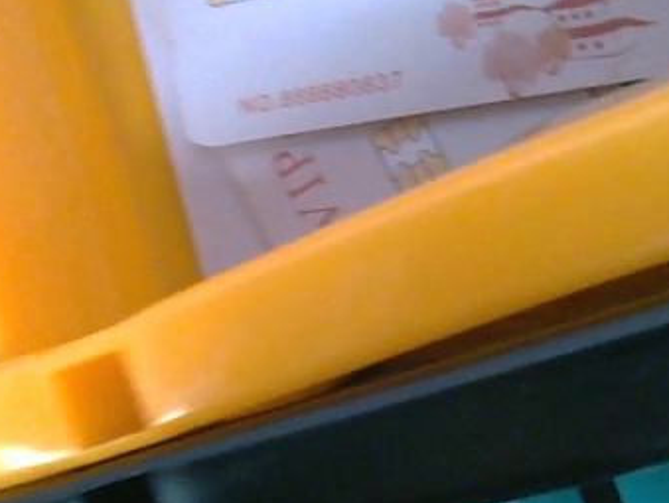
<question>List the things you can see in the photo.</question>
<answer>White printed cards, yellow-orange plastic container, dark surface, teal patches</answer>
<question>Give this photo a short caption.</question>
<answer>White cards in a yellow-orange container</answer>
<question>please estimate depth for the orange bin near (32, 166)
(in inches) Leave out the unit.</question>
<answer>4.8</answer>
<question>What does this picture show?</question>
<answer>It is a blurry close-up of white cards with reddish printing, one reading "VIP", lying inside a glossy yellow-orange plastic container above a dark surface.</answer>
